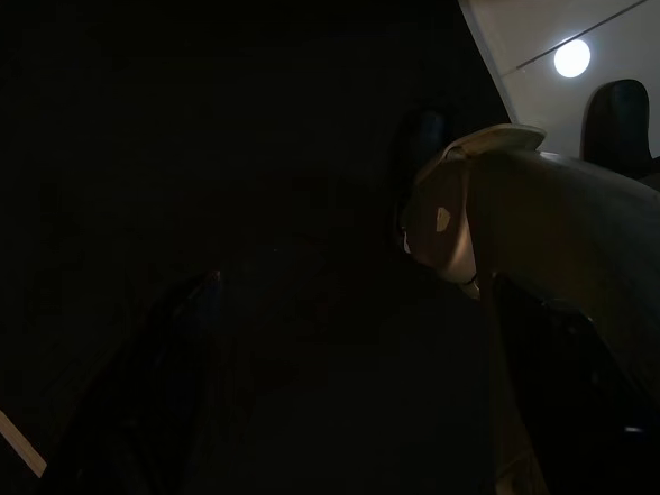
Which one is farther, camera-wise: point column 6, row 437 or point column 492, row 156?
point column 6, row 437
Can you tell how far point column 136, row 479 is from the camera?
around 2.7 inches
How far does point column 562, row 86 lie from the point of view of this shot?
around 21.0 inches
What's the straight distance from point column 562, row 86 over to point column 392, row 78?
around 8.0 inches
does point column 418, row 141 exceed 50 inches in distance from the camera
no
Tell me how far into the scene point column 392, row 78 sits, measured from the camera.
around 21.5 inches
